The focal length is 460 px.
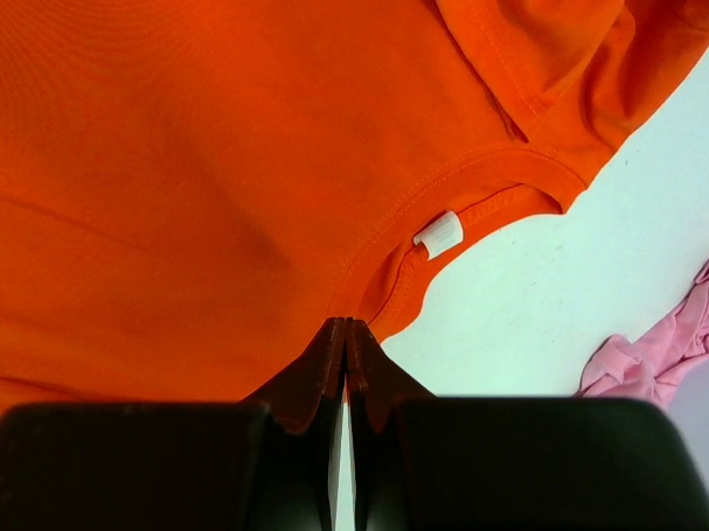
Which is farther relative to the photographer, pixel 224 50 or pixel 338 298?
pixel 338 298

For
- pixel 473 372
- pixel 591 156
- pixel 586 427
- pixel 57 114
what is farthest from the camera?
pixel 473 372

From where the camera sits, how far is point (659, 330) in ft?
1.701

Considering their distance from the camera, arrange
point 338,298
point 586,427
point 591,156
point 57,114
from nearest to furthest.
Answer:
1. point 586,427
2. point 57,114
3. point 338,298
4. point 591,156

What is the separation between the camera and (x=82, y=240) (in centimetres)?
16.9

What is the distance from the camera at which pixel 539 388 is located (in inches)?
17.73

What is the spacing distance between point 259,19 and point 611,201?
289mm

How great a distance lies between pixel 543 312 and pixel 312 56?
0.288m

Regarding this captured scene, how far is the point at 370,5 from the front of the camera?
0.585 ft

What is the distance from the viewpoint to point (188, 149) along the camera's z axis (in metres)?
0.172

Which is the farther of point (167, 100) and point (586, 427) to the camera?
point (167, 100)

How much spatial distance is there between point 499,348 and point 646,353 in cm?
25.5

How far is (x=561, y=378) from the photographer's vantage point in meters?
0.466

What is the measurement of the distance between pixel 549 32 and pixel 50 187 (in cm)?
21.2

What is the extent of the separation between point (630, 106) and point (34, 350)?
0.313m

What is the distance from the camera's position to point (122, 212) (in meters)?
0.171

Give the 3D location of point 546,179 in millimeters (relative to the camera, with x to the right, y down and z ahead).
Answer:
(112, -51, 271)

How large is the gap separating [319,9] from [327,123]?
0.140 feet

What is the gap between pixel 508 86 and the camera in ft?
0.724

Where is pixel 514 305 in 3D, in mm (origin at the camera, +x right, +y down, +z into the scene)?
(121, 30, 350)

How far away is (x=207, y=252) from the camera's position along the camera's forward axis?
7.76 inches

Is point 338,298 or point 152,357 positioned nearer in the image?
point 152,357

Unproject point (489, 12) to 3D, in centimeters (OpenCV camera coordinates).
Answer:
(5.8, -10.9, 19.8)
